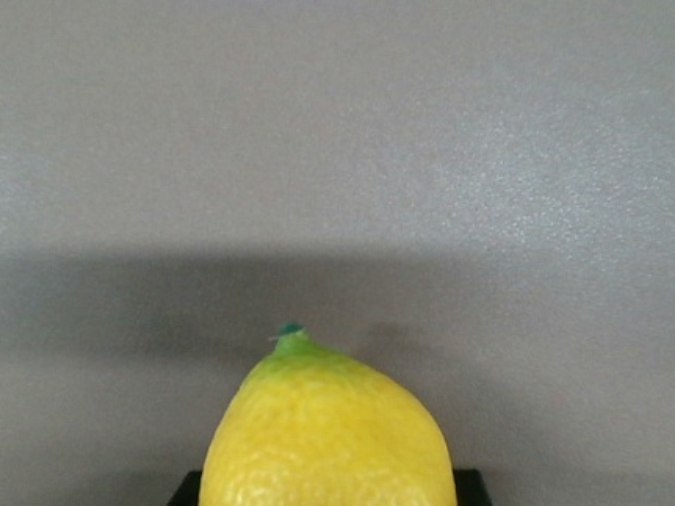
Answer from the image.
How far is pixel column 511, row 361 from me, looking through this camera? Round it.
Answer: Approx. 16 cm.
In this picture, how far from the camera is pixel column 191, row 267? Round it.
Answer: Approx. 17 cm.
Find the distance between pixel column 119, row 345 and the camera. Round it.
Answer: Approx. 18 cm.
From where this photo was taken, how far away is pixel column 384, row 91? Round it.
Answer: Approx. 17 cm.
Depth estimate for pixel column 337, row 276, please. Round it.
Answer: Approx. 17 cm.
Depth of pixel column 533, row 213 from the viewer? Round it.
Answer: Approx. 16 cm.
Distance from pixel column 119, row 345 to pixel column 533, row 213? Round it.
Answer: Approx. 12 cm.
